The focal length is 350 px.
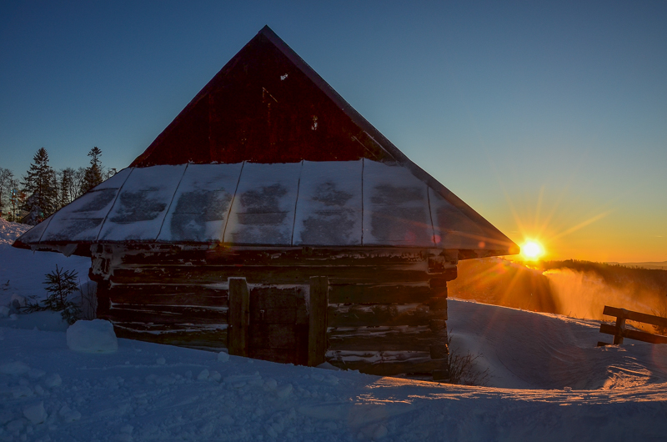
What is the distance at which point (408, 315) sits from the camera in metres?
5.44

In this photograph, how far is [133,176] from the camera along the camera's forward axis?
21.7 ft

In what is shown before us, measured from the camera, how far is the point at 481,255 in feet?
18.7

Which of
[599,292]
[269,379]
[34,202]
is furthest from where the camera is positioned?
[34,202]

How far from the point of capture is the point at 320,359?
540 cm

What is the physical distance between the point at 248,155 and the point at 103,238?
8.87ft

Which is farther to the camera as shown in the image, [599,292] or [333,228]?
[599,292]

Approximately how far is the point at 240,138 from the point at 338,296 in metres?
3.47

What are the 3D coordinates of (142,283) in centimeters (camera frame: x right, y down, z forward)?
(-319, 105, 585)

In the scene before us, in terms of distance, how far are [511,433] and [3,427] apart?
11.4 ft

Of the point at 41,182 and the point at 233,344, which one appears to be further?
the point at 41,182

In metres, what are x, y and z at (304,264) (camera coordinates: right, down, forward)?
(-0.45, 0.69, 5.51)

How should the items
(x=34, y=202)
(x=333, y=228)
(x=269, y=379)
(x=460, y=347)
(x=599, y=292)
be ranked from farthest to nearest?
1. (x=34, y=202)
2. (x=599, y=292)
3. (x=460, y=347)
4. (x=333, y=228)
5. (x=269, y=379)

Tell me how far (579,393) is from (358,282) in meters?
2.96

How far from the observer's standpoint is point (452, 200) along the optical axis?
18.6 feet

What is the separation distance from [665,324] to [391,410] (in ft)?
26.5

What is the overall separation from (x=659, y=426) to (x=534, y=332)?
10.2 meters

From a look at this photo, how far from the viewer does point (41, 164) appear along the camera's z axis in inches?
1425

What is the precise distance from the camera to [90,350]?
13.2 ft

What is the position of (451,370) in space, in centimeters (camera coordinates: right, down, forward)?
(232, 295, 689)

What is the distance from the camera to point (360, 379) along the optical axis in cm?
402

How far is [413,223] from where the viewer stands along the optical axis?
5.25 m
